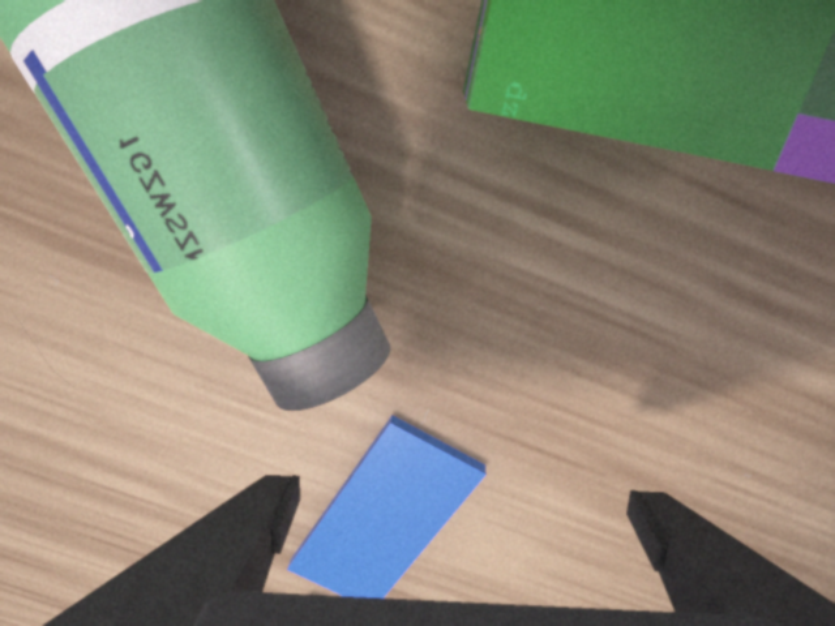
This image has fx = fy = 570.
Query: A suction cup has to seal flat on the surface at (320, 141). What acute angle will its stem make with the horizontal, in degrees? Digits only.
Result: 16
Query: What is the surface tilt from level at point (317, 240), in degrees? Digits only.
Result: 46
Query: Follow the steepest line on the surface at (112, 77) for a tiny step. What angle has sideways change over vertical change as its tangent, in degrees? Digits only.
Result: 88
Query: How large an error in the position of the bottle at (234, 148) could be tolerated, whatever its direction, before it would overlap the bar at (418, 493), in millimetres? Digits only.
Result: 30
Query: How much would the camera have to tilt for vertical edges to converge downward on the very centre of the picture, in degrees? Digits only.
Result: 24
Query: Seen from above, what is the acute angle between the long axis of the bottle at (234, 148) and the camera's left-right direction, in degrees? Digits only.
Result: 67
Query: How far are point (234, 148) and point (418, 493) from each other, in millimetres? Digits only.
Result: 117
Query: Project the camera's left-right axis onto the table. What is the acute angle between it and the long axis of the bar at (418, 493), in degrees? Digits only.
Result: 59
